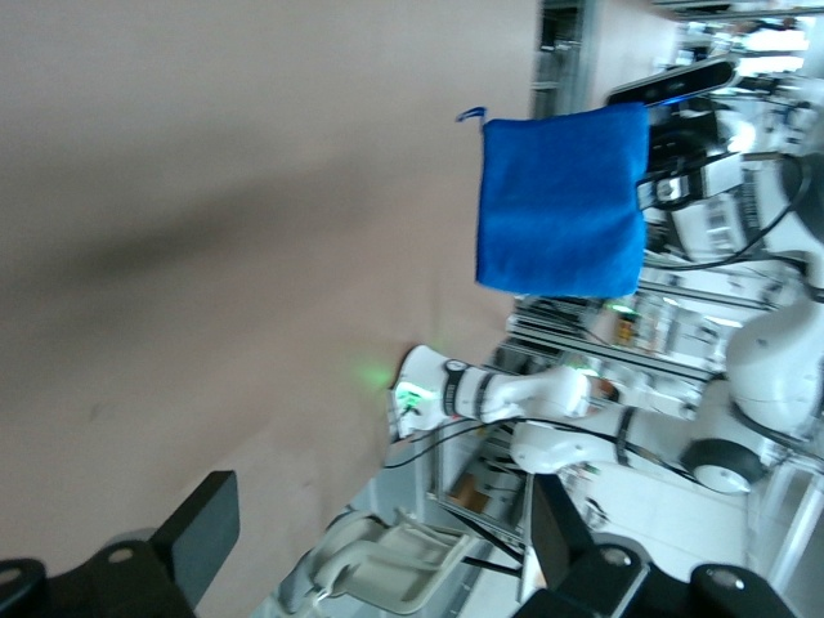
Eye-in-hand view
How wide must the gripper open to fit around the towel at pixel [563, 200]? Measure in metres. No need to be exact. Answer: approximately 0.10 metres
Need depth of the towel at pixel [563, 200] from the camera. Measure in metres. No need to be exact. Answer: approximately 0.33 metres
